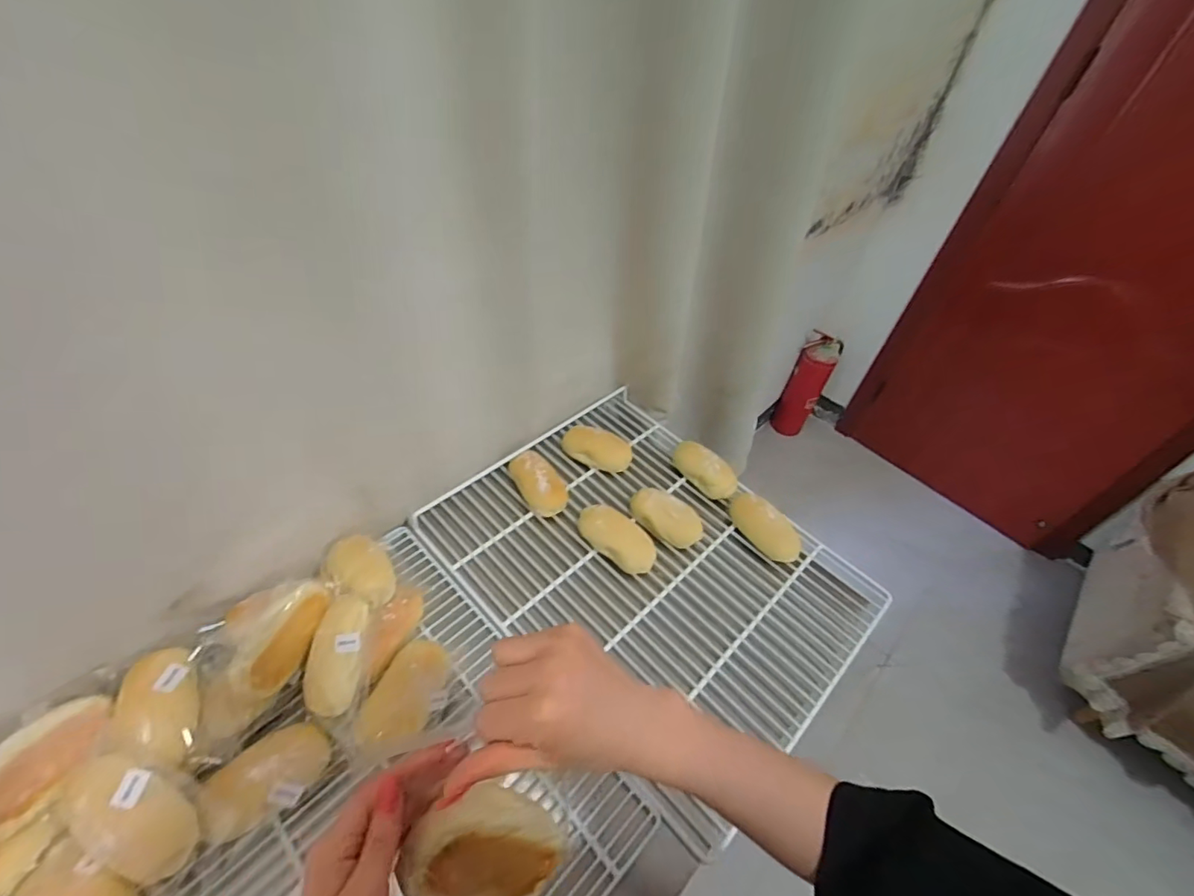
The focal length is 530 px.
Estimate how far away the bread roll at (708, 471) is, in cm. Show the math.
Edge pixels: (677, 445), (733, 494)
Actual span ≈ 13.3 cm
Apparent span = sqrt((733 - 677)^2 + (494 - 445)^2) = 74 px
Distance = focal length * actual span / apparent span = 530 * 13.3 / 74 = 95.3 cm
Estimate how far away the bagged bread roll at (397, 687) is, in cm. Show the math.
Edge pixels: (436, 642), (362, 748)
Actual span ≈ 15.9 cm
Apparent span = sqrt((436 - 362)^2 + (748 - 642)^2) = 129 px
Distance = focal length * actual span / apparent span = 530 * 15.9 / 129 = 65.3 cm
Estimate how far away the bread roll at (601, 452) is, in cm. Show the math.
Edge pixels: (563, 434), (631, 462)
Actual span ≈ 13.2 cm
Apparent span = sqrt((631 - 563)^2 + (462 - 434)^2) = 74 px
Distance = focal length * actual span / apparent span = 530 * 13.2 / 74 = 94.5 cm
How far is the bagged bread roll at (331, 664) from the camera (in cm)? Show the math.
Edge pixels: (347, 594), (325, 719)
Actual span ≈ 14.9 cm
Apparent span = sqrt((347 - 325)^2 + (719 - 594)^2) = 127 px
Distance = focal length * actual span / apparent span = 530 * 14.9 / 127 = 62.2 cm
